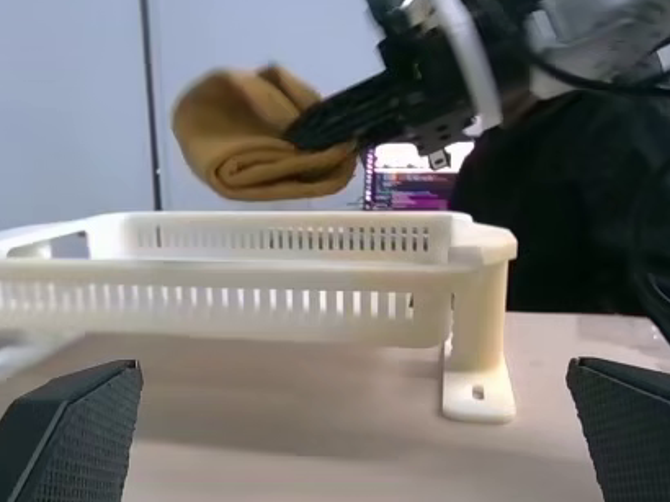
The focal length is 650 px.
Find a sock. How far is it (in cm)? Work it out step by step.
Pixel: (255, 134)
Edges: (260, 69), (270, 201)
Size in the image = √((270 - 260)² + (201 - 69)²) = 132 px
Physical size ≈ 7.2 cm
Distance = focal length · physical size / size in the image = 650 · 7.2 / 132 = 35.5 cm
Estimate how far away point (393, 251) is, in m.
0.552
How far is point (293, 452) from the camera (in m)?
0.361
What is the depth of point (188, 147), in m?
0.359
